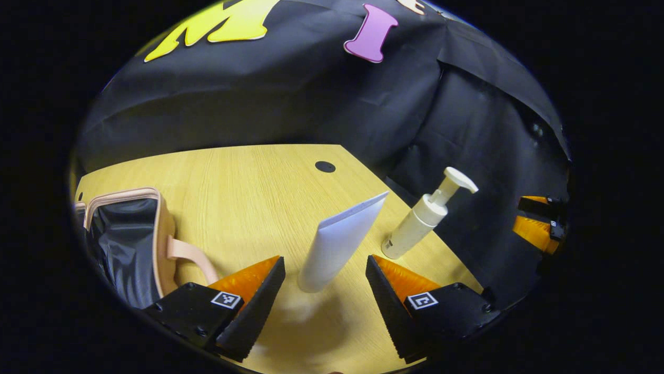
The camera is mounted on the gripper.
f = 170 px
Pixel (263, 309) vs pixel (286, 90): is the first one nearer the camera?
A: No
B: Yes
B
Identify whichever of pixel (341, 84) and pixel (320, 216) lies farther from the camera.
A: pixel (341, 84)
B: pixel (320, 216)
A
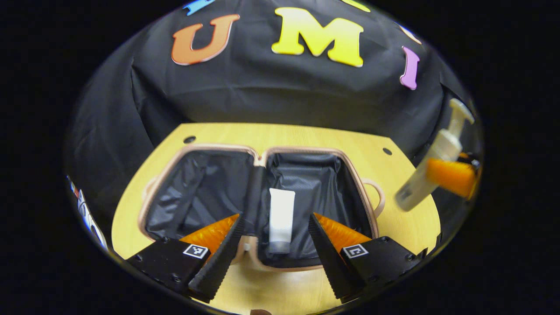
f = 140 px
Pixel (180, 132) vs pixel (217, 205): is the first one nearer the camera?
A: Yes
B: No
B
Identify whichever of pixel (180, 189) and pixel (395, 187) lies farther from the camera.
A: pixel (180, 189)
B: pixel (395, 187)
B
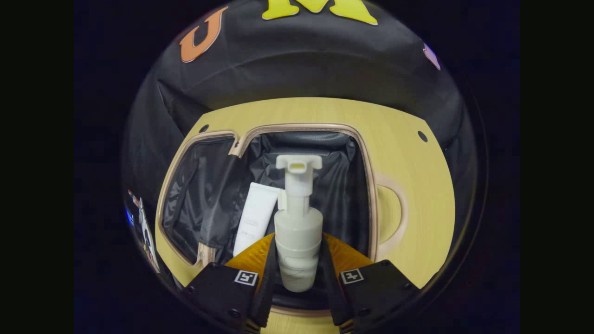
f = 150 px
Pixel (300, 78) vs pixel (314, 214): is the first one nearer the camera?
A: Yes
B: No
B
Identify whichever of pixel (300, 87) and pixel (326, 144) lies farther from the camera.
A: pixel (300, 87)
B: pixel (326, 144)
A
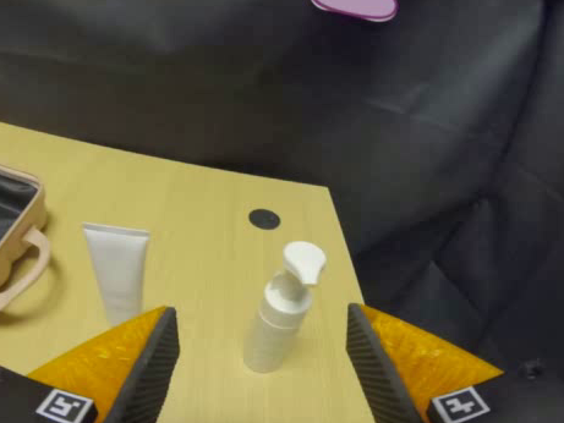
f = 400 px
Pixel (77, 383) vs pixel (503, 102): is the first one nearer the camera?
A: No
B: Yes
B
Identify whichever of pixel (166, 16) and pixel (297, 383) lies farther from the camera.
A: pixel (297, 383)
B: pixel (166, 16)
B
